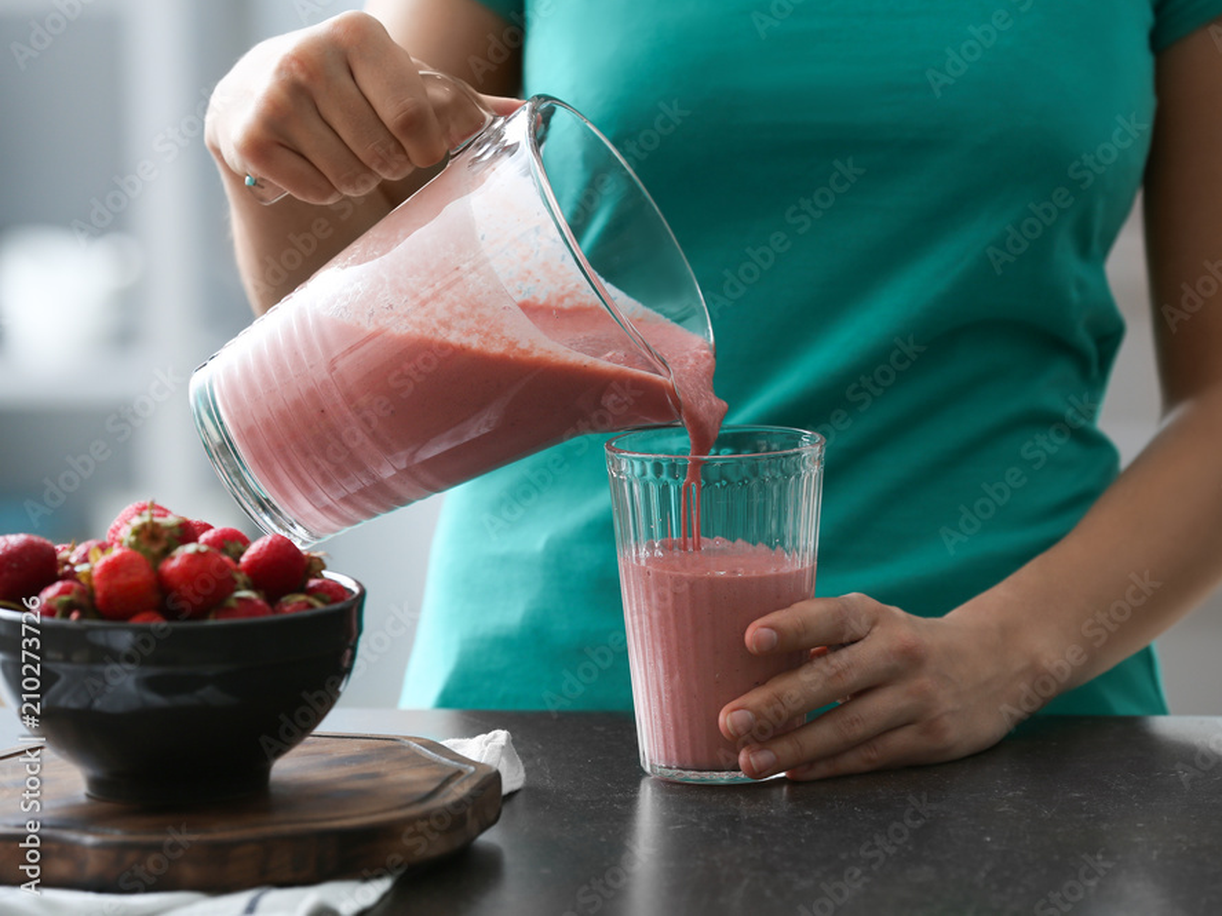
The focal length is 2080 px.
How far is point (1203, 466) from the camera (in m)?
0.98
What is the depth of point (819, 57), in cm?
98.5
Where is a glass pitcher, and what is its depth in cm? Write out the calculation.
Position in the image: (459, 335)
Edge pixels: (219, 471), (661, 219)
Apparent size = √((661 - 219)² + (471 - 219)²) = 509 px
True size ≈ 19.0 cm
Distance from the camera = focal length · true size / apparent size = 2080 · 19.0 / 509 = 77.6 cm
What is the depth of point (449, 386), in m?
0.76
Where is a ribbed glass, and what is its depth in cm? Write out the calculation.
Position in the image: (708, 577)
Edge pixels: (678, 778), (730, 429)
Apparent size = √((730 - 678)² + (778 - 429)²) = 353 px
True size ≈ 13.6 cm
Distance from the camera = focal length · true size / apparent size = 2080 · 13.6 / 353 = 80.1 cm
